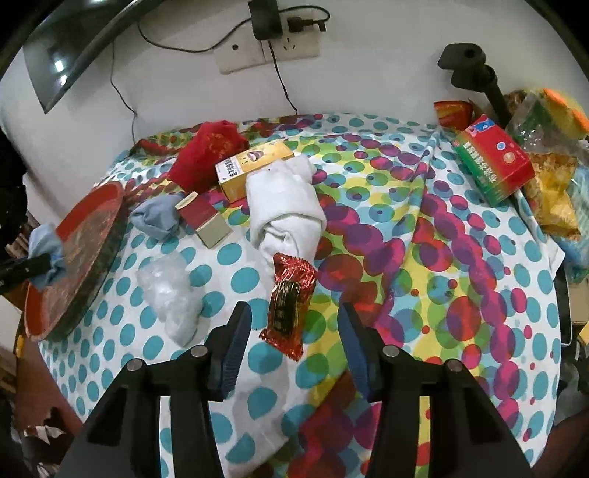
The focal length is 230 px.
Q1. From the camera's viewpoint, is the small red box at (204, 218) closer in than the red cloth at (206, 154)?
A1. yes

Q2. From the camera's viewpoint, is the spot at (177, 285) closer in than the red snack packet at (289, 305)?
A2. no

Q3. From the camera's viewpoint, is the dotted cloth at (405, 257) closer in than the yellow box at (254, 165)?
A3. yes

Q4. From the camera's viewpoint, is the rolled white cloth at (285, 205) closer in than the spot at (277, 422)?
A4. no

Q5. From the camera's viewpoint, is the spot at (408, 328) closer in than the spot at (127, 393)?
A5. no

Q6. From the camera's viewpoint, is the spot at (226, 390) closer in than the spot at (342, 321)?
A6. yes

